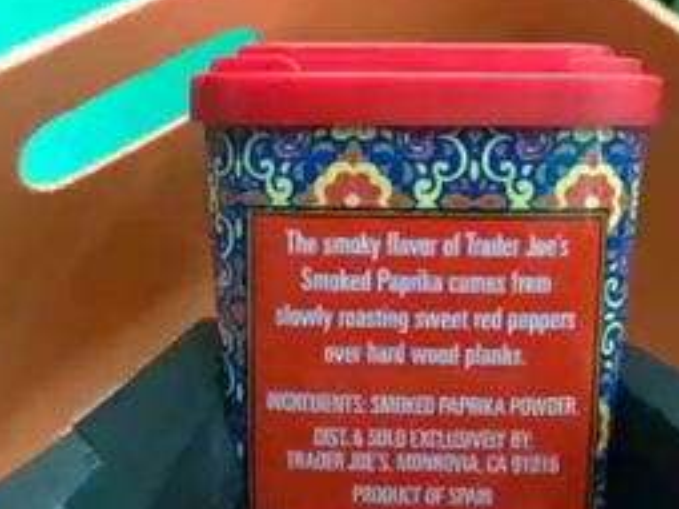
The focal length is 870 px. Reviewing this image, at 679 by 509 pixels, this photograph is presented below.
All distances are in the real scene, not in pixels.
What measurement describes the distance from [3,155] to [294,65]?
0.063 metres

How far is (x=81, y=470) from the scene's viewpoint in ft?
0.224

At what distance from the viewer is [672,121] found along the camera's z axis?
14.7cm

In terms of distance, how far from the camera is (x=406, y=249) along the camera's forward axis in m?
0.078

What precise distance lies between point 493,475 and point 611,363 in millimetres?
15

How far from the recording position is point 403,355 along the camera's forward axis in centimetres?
8.0

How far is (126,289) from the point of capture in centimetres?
16.0

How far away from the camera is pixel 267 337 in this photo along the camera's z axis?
0.081 meters

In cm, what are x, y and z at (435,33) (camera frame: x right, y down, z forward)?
(1.9, -4.3, 16.8)

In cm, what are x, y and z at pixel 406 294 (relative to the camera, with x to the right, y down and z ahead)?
(0.6, 0.4, 7.9)

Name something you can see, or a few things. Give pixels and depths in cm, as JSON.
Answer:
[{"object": "red spice tin", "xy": [427, 366], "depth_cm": 8.0}]

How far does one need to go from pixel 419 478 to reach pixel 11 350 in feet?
0.302

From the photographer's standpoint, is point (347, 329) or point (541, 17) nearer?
point (347, 329)

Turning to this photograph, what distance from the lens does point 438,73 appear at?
2.92 inches

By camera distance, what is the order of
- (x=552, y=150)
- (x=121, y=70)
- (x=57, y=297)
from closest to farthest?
(x=552, y=150)
(x=121, y=70)
(x=57, y=297)

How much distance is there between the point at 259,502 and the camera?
0.084m

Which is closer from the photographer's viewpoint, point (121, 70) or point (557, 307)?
point (557, 307)

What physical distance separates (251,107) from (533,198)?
0.026 metres
